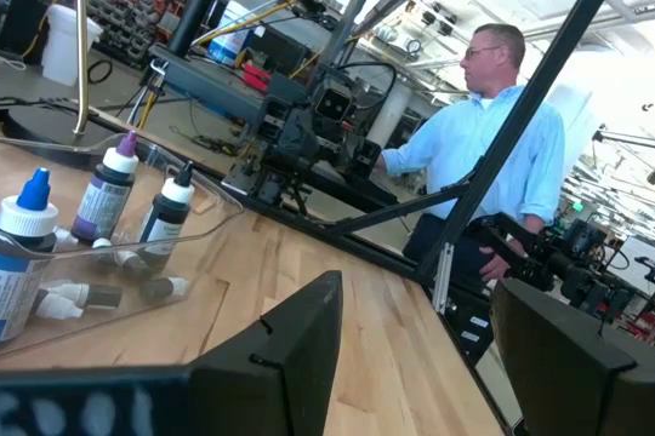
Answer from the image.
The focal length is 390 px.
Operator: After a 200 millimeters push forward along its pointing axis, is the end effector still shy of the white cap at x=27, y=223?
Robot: No
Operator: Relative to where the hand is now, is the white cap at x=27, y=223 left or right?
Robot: Pretty sure it's left.
